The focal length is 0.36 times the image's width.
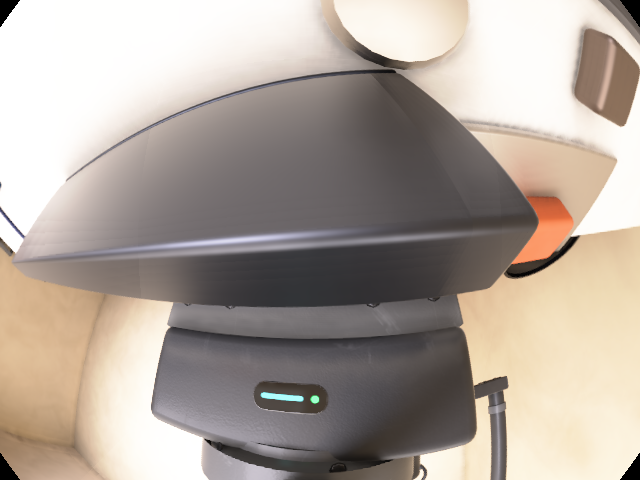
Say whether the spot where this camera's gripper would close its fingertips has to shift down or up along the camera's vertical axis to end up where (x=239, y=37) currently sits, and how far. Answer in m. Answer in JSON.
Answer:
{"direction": "up", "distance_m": 0.062}

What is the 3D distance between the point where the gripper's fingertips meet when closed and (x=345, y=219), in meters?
0.106

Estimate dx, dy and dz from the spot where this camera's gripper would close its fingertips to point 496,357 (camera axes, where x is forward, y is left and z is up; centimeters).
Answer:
(82.2, -103.3, -70.8)

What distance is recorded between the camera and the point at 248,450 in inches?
1.52

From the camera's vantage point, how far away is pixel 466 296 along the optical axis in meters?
1.428

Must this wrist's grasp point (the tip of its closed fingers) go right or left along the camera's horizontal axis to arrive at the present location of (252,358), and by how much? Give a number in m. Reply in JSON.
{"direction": "left", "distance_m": 0.017}

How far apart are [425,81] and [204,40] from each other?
0.323 feet

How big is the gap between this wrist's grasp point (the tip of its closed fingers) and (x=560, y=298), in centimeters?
105.7

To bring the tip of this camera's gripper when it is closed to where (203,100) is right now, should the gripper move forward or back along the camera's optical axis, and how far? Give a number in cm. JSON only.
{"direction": "back", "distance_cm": 4.3}

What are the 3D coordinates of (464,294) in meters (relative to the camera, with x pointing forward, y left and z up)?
(1.462, -1.077, -0.406)

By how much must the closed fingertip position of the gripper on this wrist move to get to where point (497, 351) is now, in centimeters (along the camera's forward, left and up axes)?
(82.4, -103.0, -66.8)

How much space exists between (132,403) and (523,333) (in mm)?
3345

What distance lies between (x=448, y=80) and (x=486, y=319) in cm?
154.7

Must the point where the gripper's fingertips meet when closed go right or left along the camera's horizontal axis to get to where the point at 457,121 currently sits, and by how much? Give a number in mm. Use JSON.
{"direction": "right", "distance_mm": 30}

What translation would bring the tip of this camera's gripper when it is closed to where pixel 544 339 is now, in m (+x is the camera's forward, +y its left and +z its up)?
(0.461, -0.966, -0.449)

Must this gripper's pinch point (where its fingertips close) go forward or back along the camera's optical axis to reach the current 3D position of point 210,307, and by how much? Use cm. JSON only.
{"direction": "back", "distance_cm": 6.2}

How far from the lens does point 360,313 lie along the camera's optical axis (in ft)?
0.197

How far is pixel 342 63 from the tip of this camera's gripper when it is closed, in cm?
7.5

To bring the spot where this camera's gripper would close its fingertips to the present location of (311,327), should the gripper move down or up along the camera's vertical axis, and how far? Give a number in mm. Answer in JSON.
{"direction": "down", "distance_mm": 45}

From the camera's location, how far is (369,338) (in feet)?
0.182
